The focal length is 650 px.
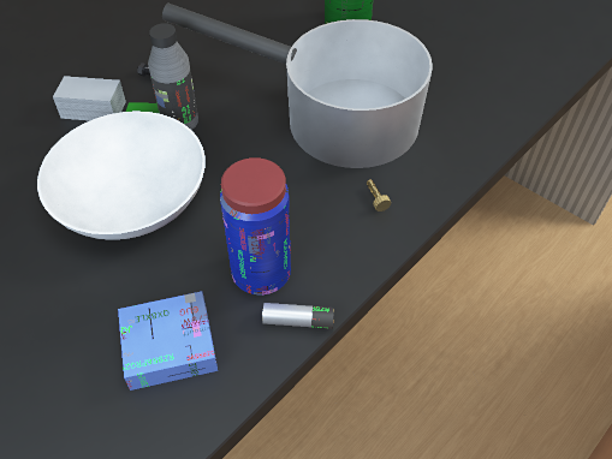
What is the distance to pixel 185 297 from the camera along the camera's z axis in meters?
0.646

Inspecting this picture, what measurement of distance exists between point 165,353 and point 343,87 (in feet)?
1.472

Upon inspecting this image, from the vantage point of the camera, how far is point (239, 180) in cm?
58.2

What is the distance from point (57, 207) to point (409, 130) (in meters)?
0.416

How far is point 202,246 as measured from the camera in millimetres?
720

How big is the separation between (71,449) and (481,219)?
58.99 inches

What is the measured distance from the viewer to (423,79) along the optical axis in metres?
0.797

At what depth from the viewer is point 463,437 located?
150.2 centimetres

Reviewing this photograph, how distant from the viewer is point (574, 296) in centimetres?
173.1

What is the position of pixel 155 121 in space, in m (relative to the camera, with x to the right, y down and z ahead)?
(-0.183, -0.131, 0.780)

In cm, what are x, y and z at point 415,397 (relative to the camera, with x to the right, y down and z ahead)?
(25.3, 39.0, 155.8)

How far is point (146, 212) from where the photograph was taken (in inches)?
29.34

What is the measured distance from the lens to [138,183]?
77.2 centimetres

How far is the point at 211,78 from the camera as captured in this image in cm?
89.7

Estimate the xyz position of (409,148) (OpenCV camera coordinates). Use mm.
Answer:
(127, -101, 813)

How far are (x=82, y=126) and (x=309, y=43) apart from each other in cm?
29.9
